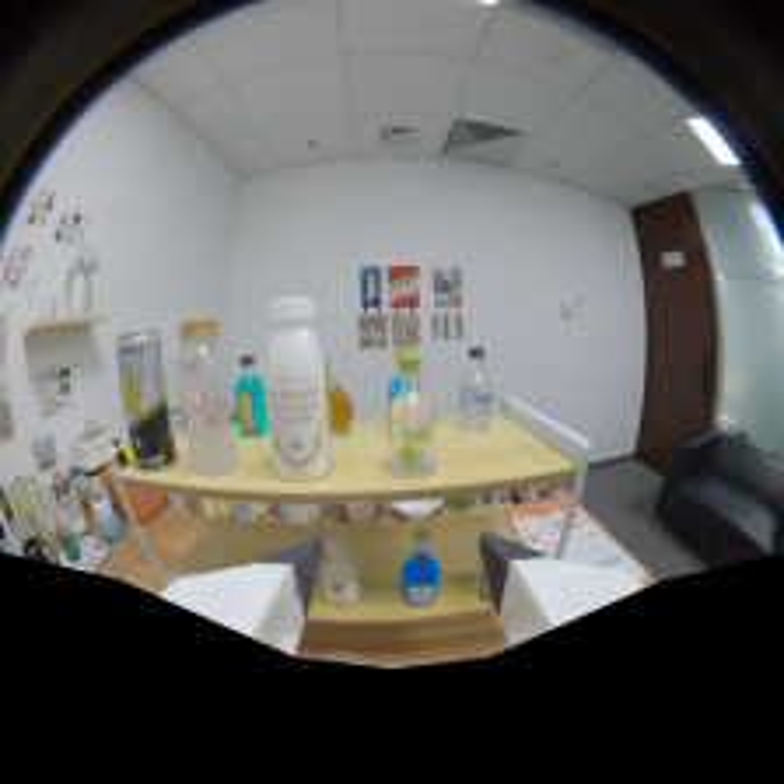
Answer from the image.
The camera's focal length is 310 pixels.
From the camera's view, which side of the white bottle near (299, 411) should I push, left or right, to slide it toward the slatted metal vent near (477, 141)?

left

The arm nudges the white bottle near (299, 411) directly toward the slatted metal vent. In which image direction does the white bottle near (299, 411) move, left or right?

right

In top-left-origin pixel coordinates, would checking whether the y of the white bottle near (299, 411) is below the y of the slatted metal vent numerically return true?

no

Ranking the objects by how close they appear to the image's bottom edge, closest first, does the slatted metal vent rank above the white bottle near (299, 411)?

no

Would the lens need a shorter focus distance for the slatted metal vent than for the white bottle near (299, 411)?

no

